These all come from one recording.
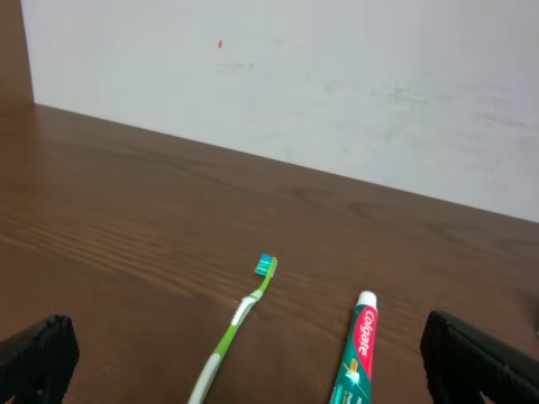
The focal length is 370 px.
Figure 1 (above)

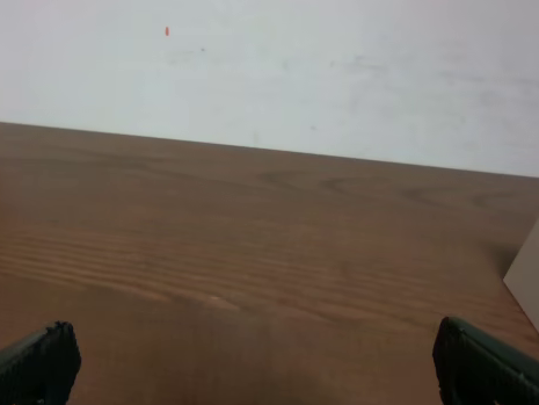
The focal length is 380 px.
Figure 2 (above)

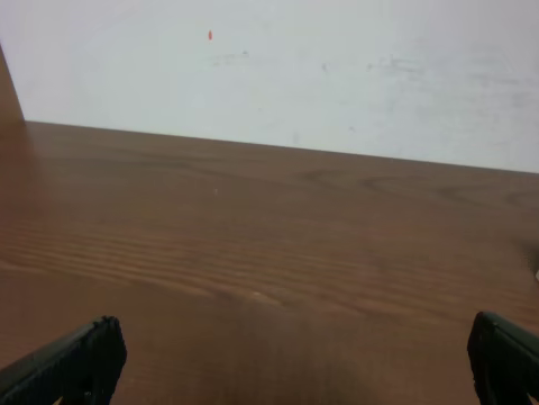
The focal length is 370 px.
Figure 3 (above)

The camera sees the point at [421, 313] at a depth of 31.7 cm.
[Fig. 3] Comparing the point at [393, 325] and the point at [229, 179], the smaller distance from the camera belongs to the point at [393, 325].
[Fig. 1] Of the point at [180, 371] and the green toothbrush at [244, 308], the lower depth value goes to the point at [180, 371].
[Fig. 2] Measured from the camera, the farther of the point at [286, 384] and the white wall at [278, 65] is the white wall at [278, 65].
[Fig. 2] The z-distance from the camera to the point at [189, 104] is 60.0 cm.
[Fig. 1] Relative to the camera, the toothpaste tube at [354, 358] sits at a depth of 28.5 cm.
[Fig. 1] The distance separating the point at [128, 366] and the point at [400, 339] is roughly 23.3 cm.
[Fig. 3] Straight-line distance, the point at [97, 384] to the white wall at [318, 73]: 54.5 cm.
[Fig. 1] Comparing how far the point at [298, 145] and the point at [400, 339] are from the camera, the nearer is the point at [400, 339].
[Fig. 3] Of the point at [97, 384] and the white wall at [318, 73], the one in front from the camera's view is the point at [97, 384].
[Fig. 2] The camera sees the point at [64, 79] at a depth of 59.0 cm.
